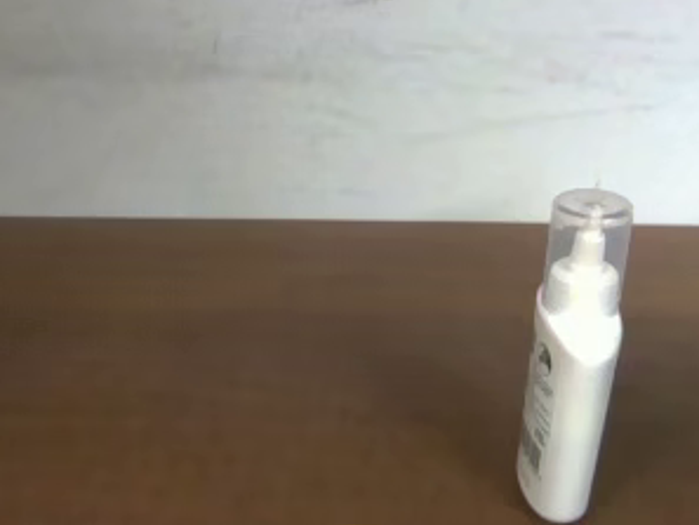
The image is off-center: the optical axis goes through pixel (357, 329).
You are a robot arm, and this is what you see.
Query: With the camera at the origin and axes x right, y up, z backward, what are the coordinates of the white squeeze bottle in cm?
Result: 8.3, -0.9, -29.5
